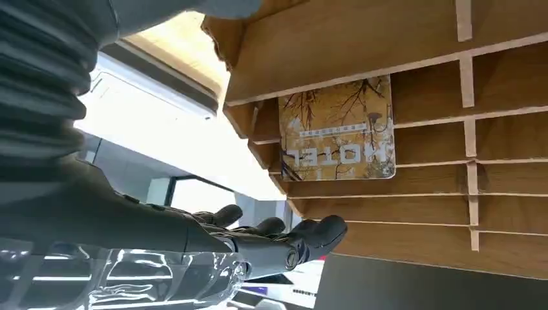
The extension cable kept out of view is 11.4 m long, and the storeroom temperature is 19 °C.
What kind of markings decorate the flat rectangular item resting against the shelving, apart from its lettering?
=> Dark, branch-like markings
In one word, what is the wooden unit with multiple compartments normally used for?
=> Storage
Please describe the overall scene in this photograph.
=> A dark robotic hand with a ribbed section and a clear covering extends in from the left side. Near it is a brown wooden shelf unit with several compartments, where a flat rectangular item with printed lettering rests. A bright, overexposed area and parts of a room are visible in the background.
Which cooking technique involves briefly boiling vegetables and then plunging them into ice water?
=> Blanching
how far away is point column 528, row 248 from the patterned card seen at column 336, row 129
[centimeters] Tell me briefly.
=> About 12.8 cm.
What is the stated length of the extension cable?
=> 11.4 m
How much deeper does point column 528, row 248 sit in the image than point column 353, row 92? [centimeters] Answer in a sentence.
=> Point column 528, row 248 is farther by 2.8 cm.
How far back from the lens is point column 355, row 159? [centimeters] Tell me briefly.
=> 11.9 cm from the camera.
